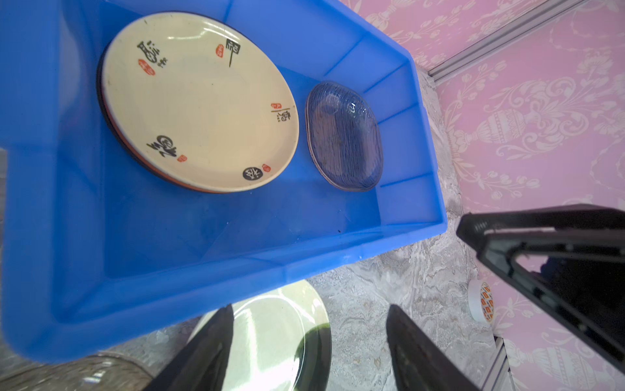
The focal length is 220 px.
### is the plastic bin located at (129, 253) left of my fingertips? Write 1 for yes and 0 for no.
1

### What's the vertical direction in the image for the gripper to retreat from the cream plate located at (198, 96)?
down

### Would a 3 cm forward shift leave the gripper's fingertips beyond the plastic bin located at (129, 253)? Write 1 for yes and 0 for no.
0

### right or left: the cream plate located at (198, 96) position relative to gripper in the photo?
left

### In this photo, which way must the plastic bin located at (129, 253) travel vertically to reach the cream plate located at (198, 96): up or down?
up

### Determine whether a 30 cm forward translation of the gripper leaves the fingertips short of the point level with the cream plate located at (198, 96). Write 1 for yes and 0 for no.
0

